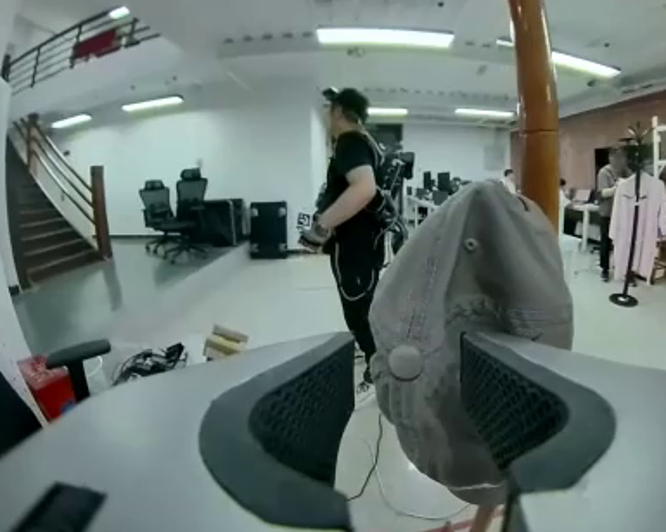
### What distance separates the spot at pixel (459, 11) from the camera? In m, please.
1.450 metres

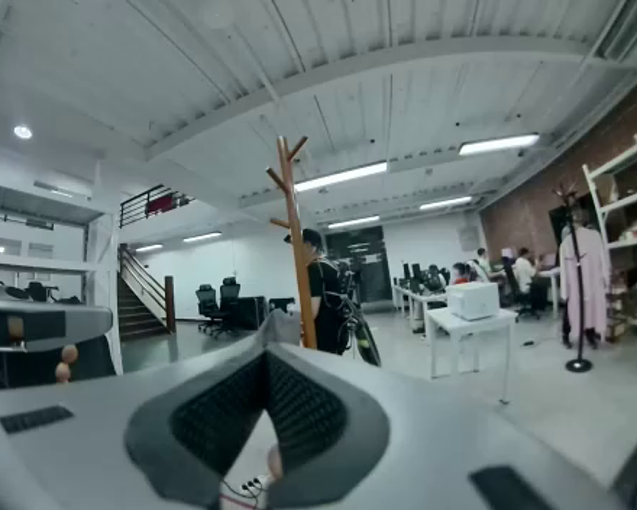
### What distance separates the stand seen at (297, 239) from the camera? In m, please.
0.590 metres

